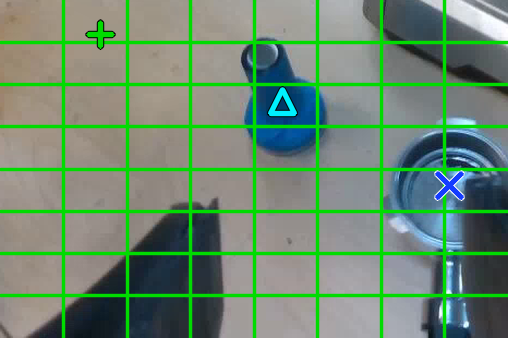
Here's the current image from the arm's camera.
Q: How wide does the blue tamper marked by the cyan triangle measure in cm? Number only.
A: 4.4
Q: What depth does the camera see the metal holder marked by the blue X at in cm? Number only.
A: 33.0
